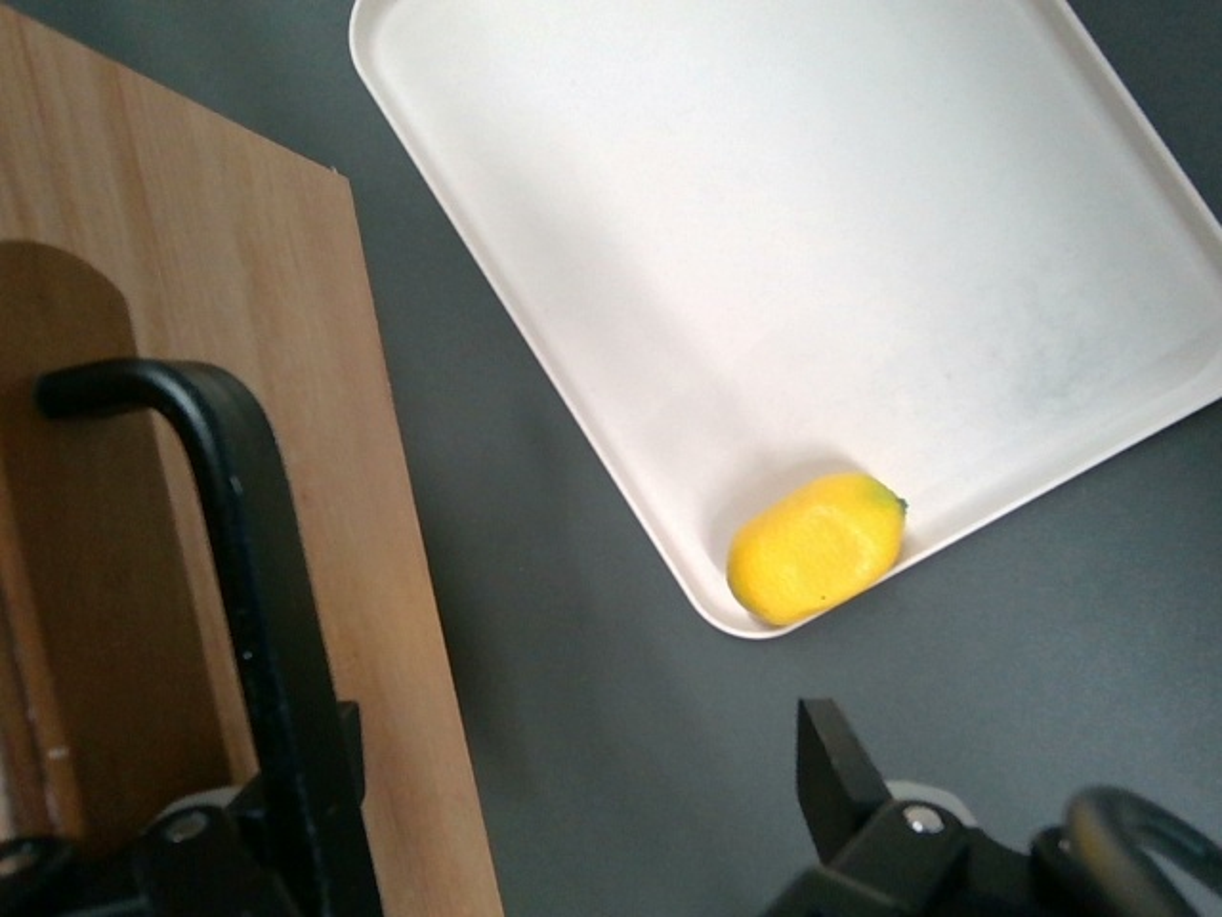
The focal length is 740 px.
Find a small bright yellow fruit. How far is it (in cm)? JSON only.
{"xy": [825, 543], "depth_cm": 30.6}
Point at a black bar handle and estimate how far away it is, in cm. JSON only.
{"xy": [316, 826], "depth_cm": 10.5}
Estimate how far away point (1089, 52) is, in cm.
29.5
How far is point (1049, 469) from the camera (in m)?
0.321
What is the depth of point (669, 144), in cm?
34.6
